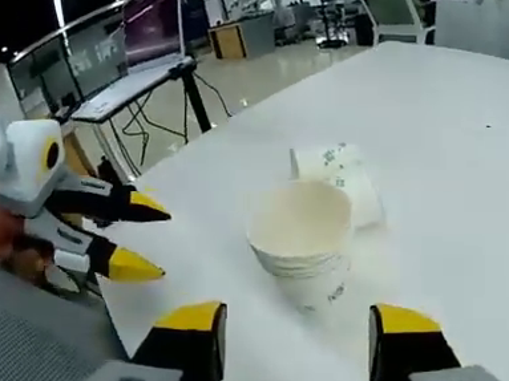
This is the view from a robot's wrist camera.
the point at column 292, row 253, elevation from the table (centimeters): 10.7
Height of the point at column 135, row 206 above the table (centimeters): 9.6
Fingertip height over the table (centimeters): 12.3
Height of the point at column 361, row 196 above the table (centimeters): 5.6
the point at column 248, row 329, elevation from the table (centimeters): 0.0
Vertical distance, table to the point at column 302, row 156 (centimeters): 6.8
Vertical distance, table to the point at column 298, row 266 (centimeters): 9.7
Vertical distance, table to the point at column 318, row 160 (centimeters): 6.0
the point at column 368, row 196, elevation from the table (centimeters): 5.5
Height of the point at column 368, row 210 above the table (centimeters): 4.2
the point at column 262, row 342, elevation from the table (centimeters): 0.0
